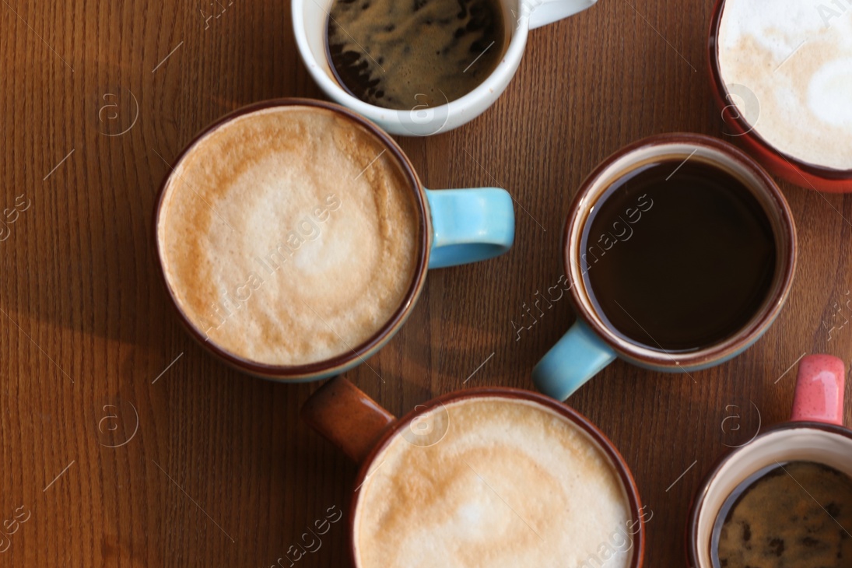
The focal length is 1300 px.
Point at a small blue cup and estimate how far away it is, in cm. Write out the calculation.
Position in the image: (609, 340)
Opposite edges: (549, 394), (748, 156)
Apparent span = sqrt((748 - 549)^2 + (394 - 156)^2) = 310 px
True span ≈ 10.5 cm
Distance = focal length * true span / apparent span = 1300 * 10.5 / 310 = 44.0 cm
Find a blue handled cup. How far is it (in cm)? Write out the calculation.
Position in the image: (433, 230)
Opposite edges: (156, 243), (512, 220)
Apparent span = sqrt((512 - 156)^2 + (243 - 220)^2) = 357 px
True span ≈ 12.2 cm
Distance = focal length * true span / apparent span = 1300 * 12.2 / 357 = 44.4 cm
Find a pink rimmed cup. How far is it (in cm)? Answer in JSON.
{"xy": [837, 454], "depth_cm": 45.4}
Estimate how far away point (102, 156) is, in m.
0.494
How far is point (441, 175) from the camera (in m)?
0.491
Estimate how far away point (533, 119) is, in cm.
49.5
